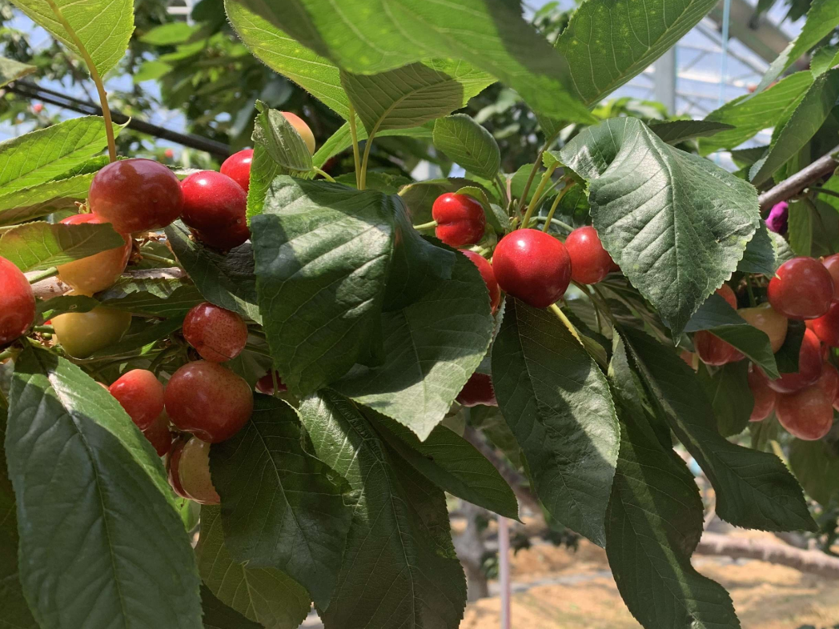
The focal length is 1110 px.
I need to know which of the ripe red cherry at 135,195 and the green leaf at 664,540 is farther from the camera. Reply in plain English.
=> That's the green leaf.
I need to know which of the point at 512,362 and the point at 1,291 is farther from the camera. Reply in plain English.
=> That's the point at 512,362.
I want to know how far the point at 664,588 is from the camera. Reply in plain English.
=> 31.3 cm from the camera.
What distance separates the point at 362,473 from the camera? Reply in plain English.
=> Roughly 28.7 cm.
Give an estimate of the distance between the ripe red cherry at 135,195 and the green leaf at 664,540. Reply in plain English.
=> They're about 17.3 cm apart.
How far apart are the point at 512,362 and the point at 362,473 in real space, point to point? Reply in plain English.
=> It's about 5.1 cm.
Say how far the point at 1,291 is from the point at 664,588. Reply in plain English.
=> I'd say 19.0 cm.
